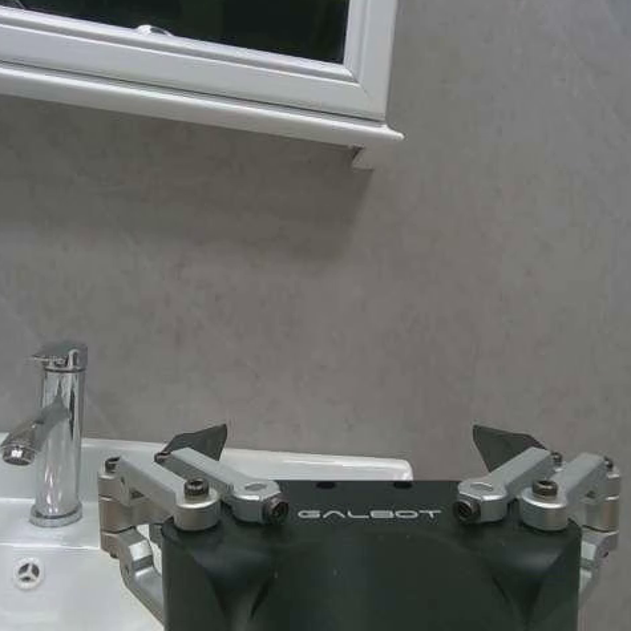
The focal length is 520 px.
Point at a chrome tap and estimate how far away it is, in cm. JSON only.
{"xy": [60, 433], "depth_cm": 53.3}
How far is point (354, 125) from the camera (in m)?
0.531
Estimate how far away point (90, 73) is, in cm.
49.5
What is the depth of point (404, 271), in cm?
66.5
